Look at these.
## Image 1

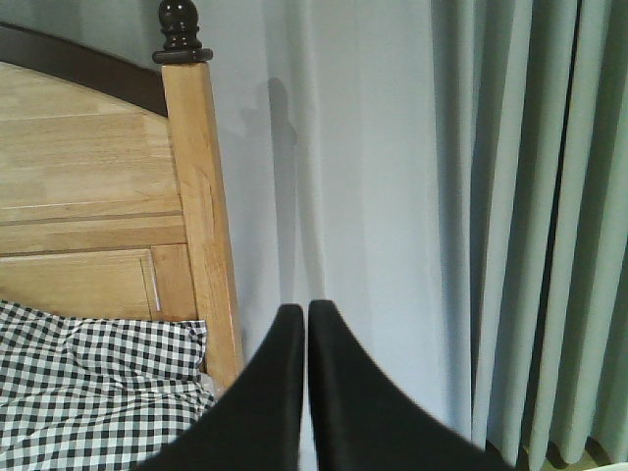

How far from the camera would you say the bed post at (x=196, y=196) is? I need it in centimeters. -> 79.9
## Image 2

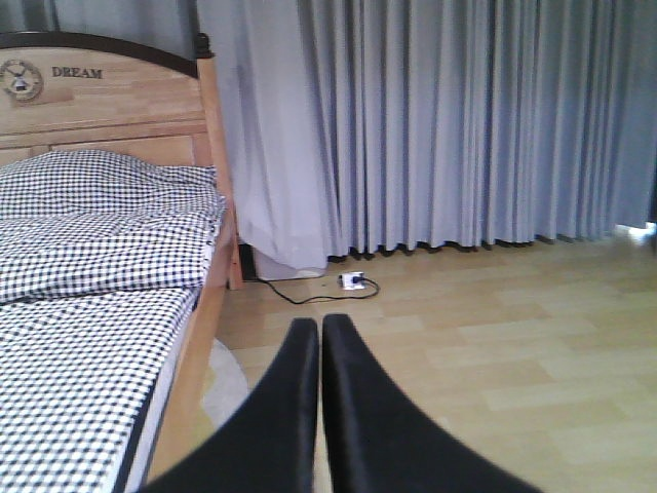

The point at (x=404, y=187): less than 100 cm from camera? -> No
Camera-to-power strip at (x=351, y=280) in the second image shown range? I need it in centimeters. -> 234.6
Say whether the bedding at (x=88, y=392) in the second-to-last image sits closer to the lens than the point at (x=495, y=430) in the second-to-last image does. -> Yes
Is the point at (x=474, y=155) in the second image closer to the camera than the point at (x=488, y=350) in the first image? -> No
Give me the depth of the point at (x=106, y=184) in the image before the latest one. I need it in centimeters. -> 80.9
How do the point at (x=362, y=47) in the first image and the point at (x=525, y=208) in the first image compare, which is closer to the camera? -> point at (x=362, y=47) in the first image
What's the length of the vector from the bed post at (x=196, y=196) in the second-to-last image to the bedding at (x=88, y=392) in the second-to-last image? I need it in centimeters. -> 34.3
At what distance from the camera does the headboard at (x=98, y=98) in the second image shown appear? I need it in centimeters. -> 206.5
